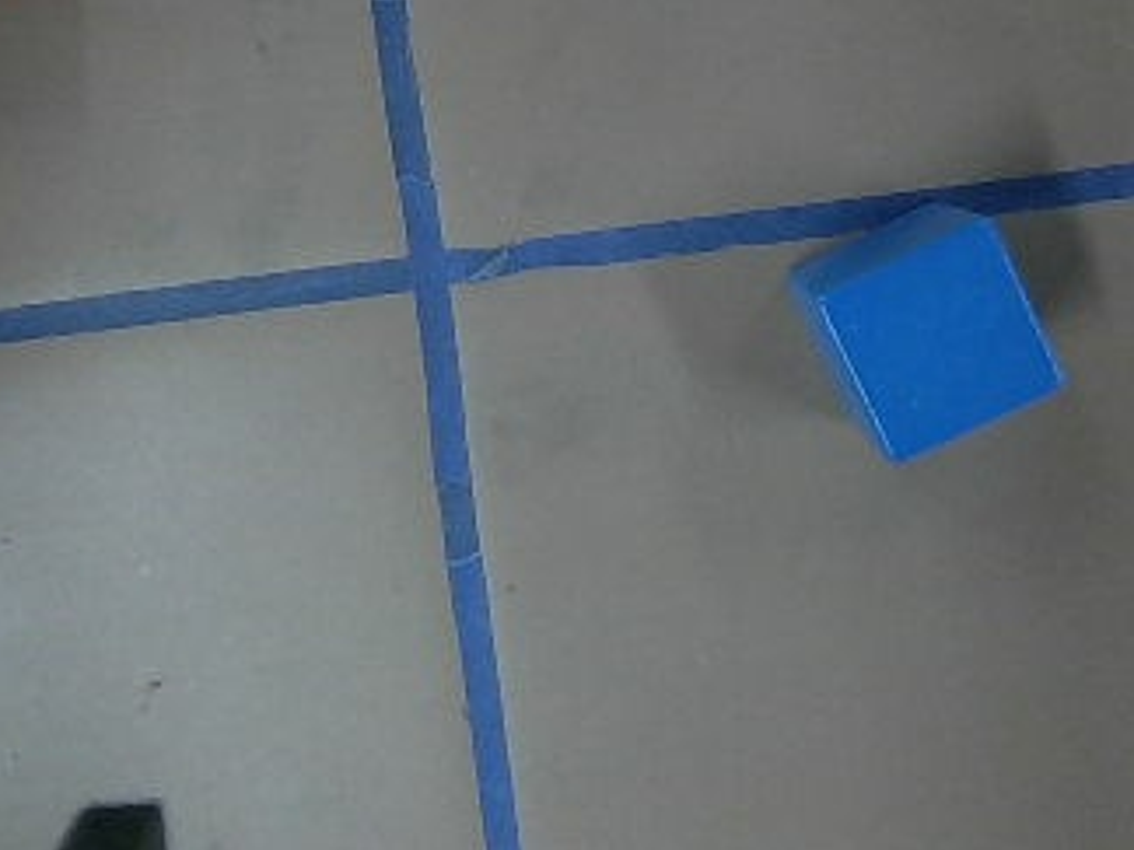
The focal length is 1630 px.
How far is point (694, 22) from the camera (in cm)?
45.1
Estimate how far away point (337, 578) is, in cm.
46.6
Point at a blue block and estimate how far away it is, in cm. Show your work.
Position in the image: (925, 323)
Endpoints: (836, 371), (1020, 286)
Apparent span = sqrt((1020 - 836)^2 + (371 - 286)^2) = 203 px
True span ≈ 5.0 cm
Distance = focal length * true span / apparent span = 1630 * 5.0 / 203 = 40.1 cm
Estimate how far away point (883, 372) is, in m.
0.410
